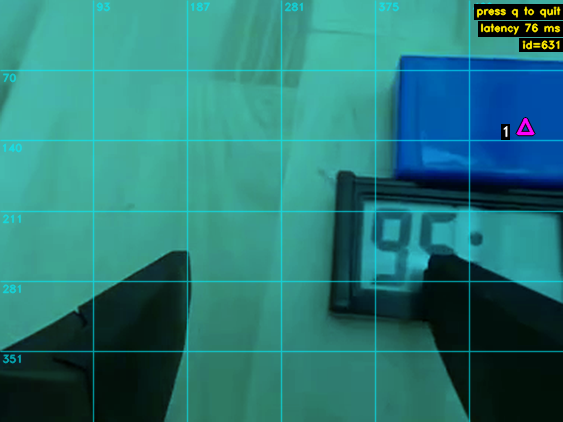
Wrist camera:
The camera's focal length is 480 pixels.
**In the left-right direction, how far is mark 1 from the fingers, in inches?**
My estimate is 2 inches to the right.

